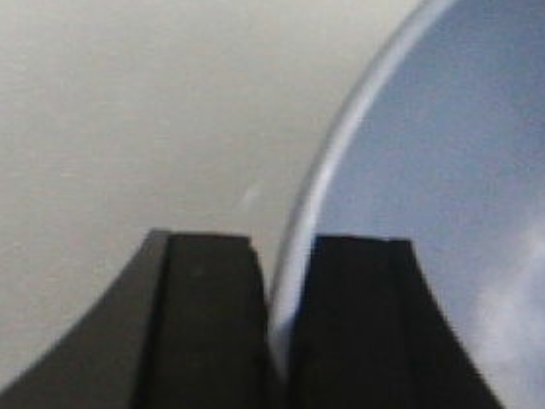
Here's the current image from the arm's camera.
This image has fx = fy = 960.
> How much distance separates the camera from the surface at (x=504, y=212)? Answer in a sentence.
Along the camera's viewing axis, the surface at (x=504, y=212) is 159 mm out.
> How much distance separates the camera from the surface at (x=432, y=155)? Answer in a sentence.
Along the camera's viewing axis, the surface at (x=432, y=155) is 149 mm out.
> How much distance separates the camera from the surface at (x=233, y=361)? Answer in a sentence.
Along the camera's viewing axis, the surface at (x=233, y=361) is 93 mm out.
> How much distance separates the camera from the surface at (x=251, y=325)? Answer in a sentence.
Along the camera's viewing axis, the surface at (x=251, y=325) is 98 mm out.
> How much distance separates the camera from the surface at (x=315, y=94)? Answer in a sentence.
Along the camera's viewing axis, the surface at (x=315, y=94) is 290 mm out.
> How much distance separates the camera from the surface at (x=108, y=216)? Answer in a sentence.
Along the camera's viewing axis, the surface at (x=108, y=216) is 284 mm out.
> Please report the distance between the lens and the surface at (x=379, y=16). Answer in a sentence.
Looking through the camera, the surface at (x=379, y=16) is about 293 mm away.
